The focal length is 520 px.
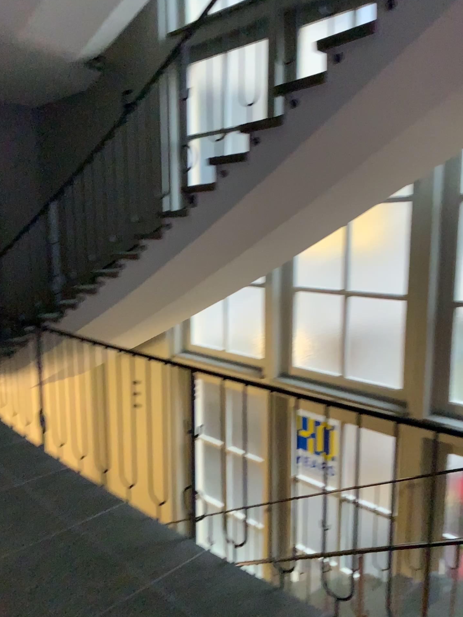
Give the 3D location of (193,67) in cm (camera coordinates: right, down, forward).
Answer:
(-24, -156, 331)

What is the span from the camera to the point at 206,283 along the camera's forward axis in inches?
168

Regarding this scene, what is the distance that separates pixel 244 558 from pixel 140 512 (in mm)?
740

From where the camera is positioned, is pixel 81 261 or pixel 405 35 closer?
pixel 405 35

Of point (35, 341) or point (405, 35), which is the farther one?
point (35, 341)

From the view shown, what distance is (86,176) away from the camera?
4.28 meters

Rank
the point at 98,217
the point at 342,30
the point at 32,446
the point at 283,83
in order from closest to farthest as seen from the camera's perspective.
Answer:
the point at 342,30
the point at 283,83
the point at 32,446
the point at 98,217

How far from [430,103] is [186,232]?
1.74 m

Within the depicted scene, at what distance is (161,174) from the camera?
3.64 m

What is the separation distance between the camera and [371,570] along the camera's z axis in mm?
2958

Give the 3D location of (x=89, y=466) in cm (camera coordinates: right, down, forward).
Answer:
(-94, 104, 342)

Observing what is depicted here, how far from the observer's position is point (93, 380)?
10.6ft

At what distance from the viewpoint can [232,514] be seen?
2.56 metres

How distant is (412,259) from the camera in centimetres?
440

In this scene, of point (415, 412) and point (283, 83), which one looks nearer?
point (283, 83)

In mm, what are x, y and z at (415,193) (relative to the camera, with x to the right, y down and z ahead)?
(1548, -970, 4341)

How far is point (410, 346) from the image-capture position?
4.49 meters

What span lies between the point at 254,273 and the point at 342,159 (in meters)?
1.66

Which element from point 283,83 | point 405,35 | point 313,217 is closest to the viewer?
point 405,35

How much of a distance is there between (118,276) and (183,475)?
2.05 meters

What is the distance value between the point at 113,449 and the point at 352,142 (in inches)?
89.2

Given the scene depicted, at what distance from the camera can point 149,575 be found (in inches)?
94.1

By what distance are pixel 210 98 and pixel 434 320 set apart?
2.48m
